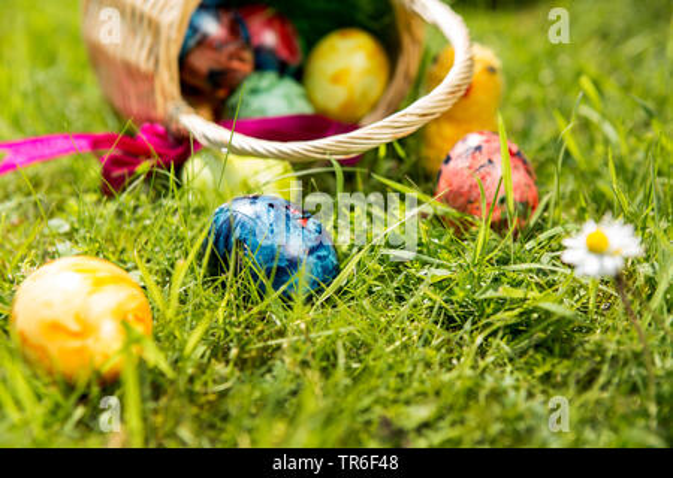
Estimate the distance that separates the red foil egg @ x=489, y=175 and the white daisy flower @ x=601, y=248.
92 mm

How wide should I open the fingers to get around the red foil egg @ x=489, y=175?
45 mm

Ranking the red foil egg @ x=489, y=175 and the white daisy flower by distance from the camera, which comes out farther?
the red foil egg

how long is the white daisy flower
28 mm

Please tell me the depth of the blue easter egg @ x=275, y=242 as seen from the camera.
379 mm

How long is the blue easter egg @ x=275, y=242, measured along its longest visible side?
55 mm

